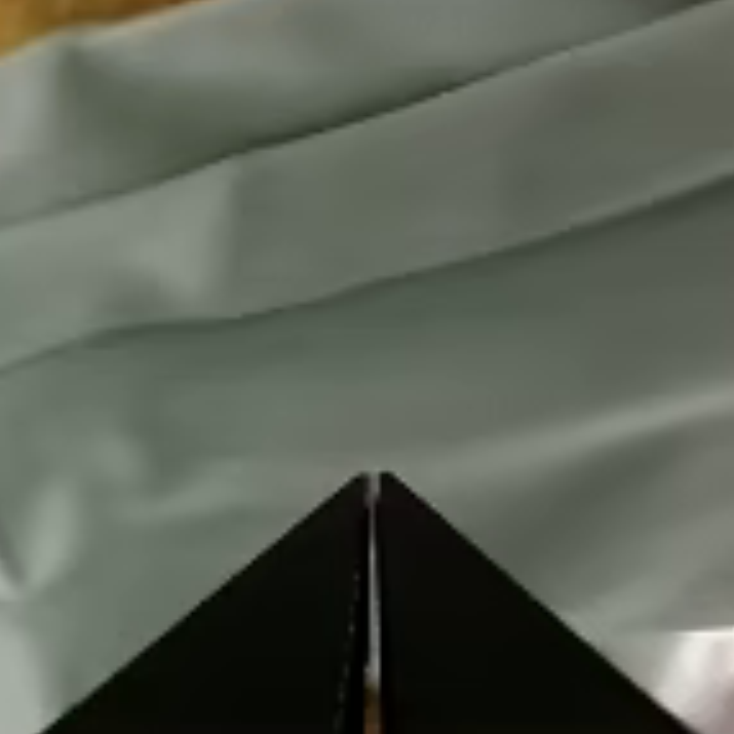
Compare the point at [38, 341] with the point at [700, 700]: which one is closer to the camera?
Answer: The point at [38, 341].
Guess how far the point at [74, 94] is from the lens.
Answer: 0.352 metres.
Quick check: how far is the point at [38, 341] from the point at [38, 300]?
Answer: 0.012 metres.
What's the distance to the point at [38, 300] from the camera position?
Answer: 0.353 metres.
Determine whether the point at [89, 639] is positioned at a distance of less than 0.7 metres from the camera.
Answer: Yes.
Along the viewing direction, how far away is the point at [17, 59]?
Answer: 0.340 metres.
